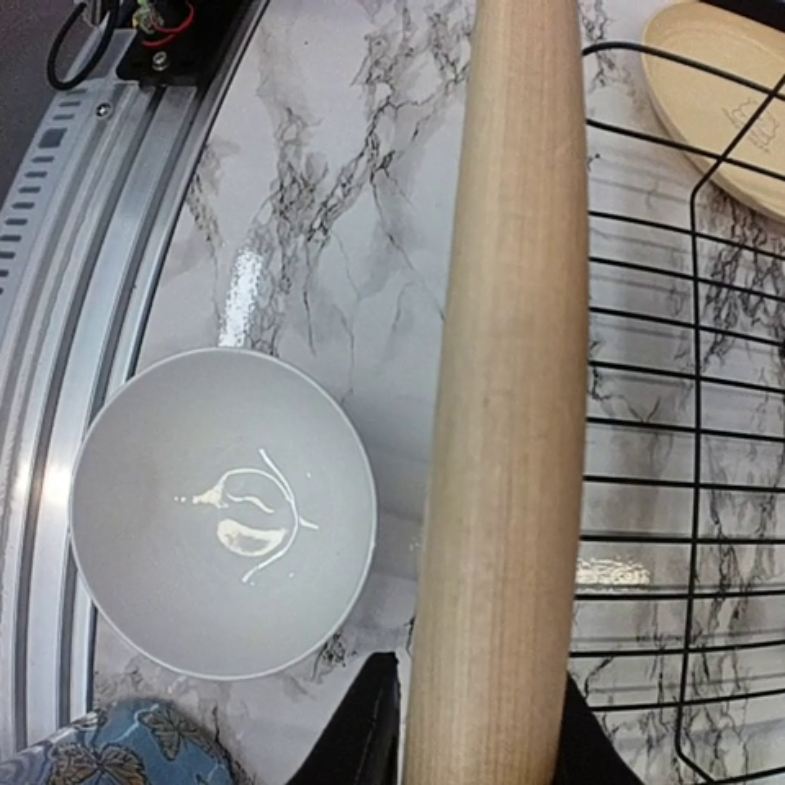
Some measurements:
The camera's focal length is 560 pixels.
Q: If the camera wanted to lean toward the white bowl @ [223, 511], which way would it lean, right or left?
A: left
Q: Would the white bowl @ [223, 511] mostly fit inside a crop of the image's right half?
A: no
